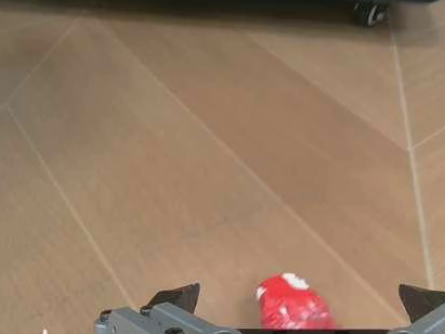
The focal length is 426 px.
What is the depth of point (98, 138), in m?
0.399
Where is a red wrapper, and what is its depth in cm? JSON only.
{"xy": [290, 304], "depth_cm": 25.5}
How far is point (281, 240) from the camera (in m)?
0.338
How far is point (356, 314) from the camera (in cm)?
29.9
